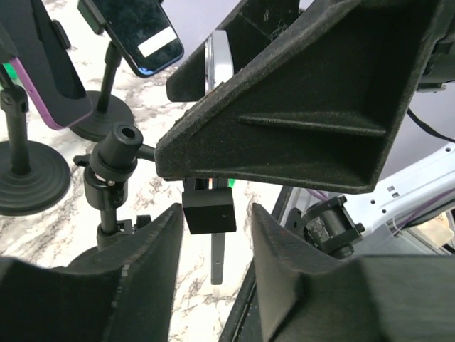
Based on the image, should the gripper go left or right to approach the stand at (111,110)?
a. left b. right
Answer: a
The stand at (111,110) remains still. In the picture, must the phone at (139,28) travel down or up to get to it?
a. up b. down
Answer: b
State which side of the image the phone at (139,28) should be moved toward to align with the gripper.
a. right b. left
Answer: a
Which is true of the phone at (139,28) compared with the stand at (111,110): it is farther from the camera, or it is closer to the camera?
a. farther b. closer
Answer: b
